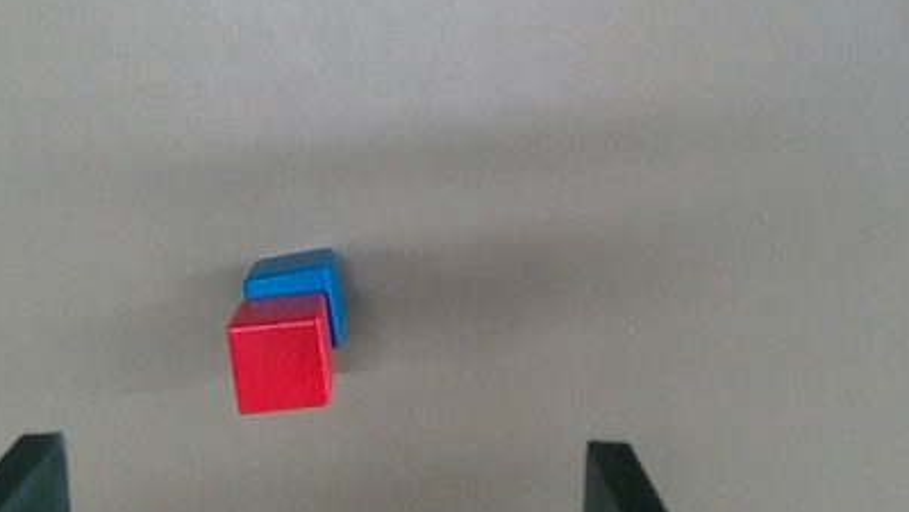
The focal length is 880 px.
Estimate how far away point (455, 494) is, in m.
0.569
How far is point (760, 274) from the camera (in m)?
0.556
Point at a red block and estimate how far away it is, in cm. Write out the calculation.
Position in the image: (282, 362)
Edge pixels: (275, 298), (287, 409)
Size in pixels = √((287 - 275)² + (409 - 298)²) = 112 px
Actual size ≈ 5.9 cm
Depth = focal length · actual size / size in pixels = 880 · 5.9 / 112 = 46.4 cm
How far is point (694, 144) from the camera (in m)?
0.546
